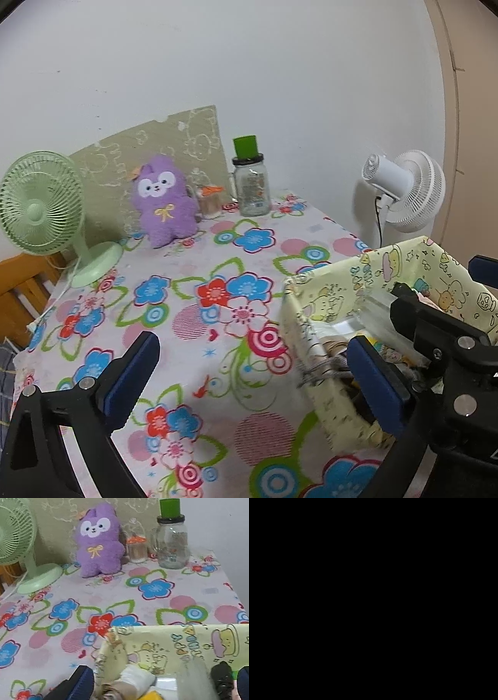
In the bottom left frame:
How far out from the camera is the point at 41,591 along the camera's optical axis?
1.945ft

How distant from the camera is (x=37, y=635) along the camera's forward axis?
0.421 metres

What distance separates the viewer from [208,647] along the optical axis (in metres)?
0.218

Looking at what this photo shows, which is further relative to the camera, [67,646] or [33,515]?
[33,515]

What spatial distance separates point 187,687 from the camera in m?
0.193

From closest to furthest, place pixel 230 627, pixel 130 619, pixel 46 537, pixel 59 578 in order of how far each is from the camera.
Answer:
pixel 230 627, pixel 130 619, pixel 59 578, pixel 46 537

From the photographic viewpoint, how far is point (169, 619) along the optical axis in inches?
15.11

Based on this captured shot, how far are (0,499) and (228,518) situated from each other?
2.194ft

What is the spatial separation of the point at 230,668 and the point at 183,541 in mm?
402

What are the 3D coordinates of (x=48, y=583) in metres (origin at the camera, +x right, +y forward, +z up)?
(-0.237, 0.623, 0.050)

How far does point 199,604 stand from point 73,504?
516mm

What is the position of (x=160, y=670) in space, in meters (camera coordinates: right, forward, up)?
(0.044, 0.252, -0.091)

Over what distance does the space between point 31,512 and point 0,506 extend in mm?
89

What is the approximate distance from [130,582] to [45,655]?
0.275 m

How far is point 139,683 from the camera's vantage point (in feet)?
0.707

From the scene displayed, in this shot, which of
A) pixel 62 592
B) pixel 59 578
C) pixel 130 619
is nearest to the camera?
pixel 130 619

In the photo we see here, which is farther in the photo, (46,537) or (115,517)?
(46,537)

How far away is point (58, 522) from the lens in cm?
67.1

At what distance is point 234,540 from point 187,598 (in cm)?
36.0

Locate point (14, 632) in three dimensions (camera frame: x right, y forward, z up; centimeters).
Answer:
(-26.7, 44.9, -7.3)

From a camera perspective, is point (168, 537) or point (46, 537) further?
point (46, 537)

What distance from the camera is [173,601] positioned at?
16.90 inches

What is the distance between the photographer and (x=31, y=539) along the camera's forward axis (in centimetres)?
51.9
